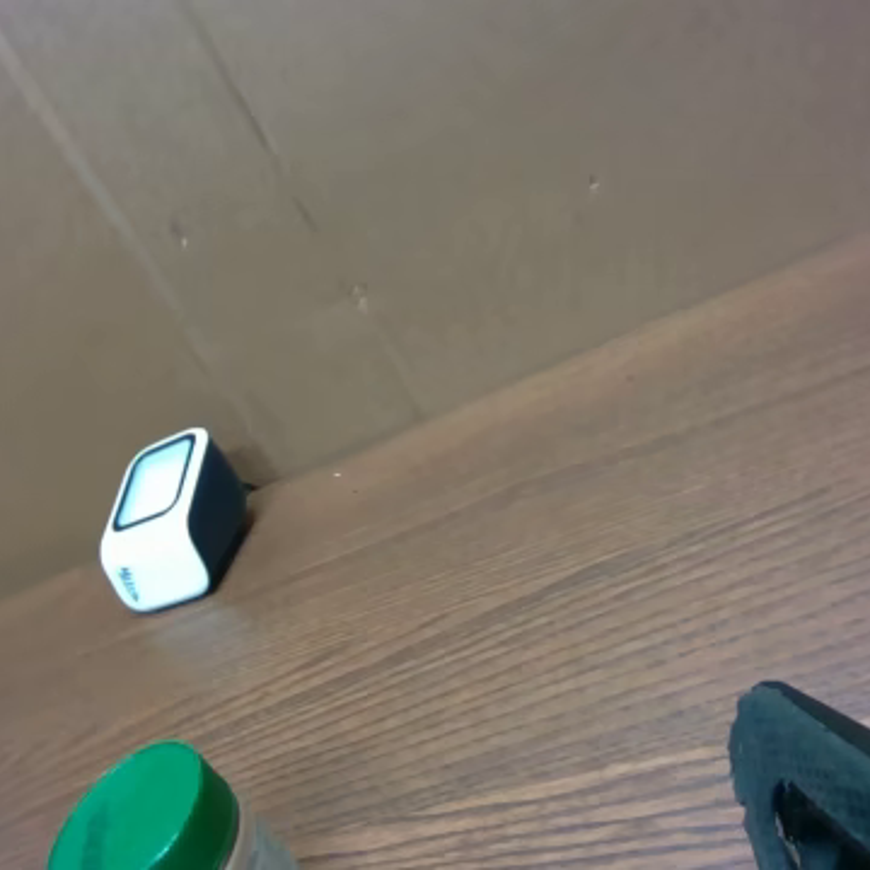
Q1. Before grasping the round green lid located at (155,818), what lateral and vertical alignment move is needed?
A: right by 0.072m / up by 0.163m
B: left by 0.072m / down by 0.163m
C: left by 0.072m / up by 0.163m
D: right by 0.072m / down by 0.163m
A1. B: left by 0.072m / down by 0.163m

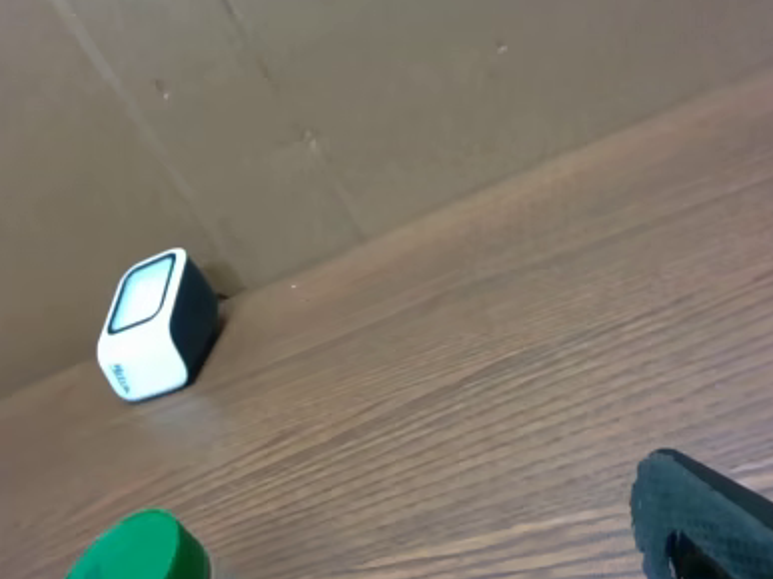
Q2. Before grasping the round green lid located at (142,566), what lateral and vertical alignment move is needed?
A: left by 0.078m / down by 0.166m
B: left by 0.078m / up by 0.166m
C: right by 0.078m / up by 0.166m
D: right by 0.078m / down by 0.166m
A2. A: left by 0.078m / down by 0.166m

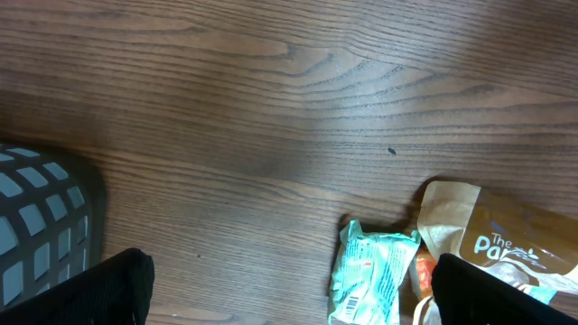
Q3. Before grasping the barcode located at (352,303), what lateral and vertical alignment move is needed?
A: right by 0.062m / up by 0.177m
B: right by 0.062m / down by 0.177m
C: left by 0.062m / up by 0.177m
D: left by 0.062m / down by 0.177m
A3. B: right by 0.062m / down by 0.177m

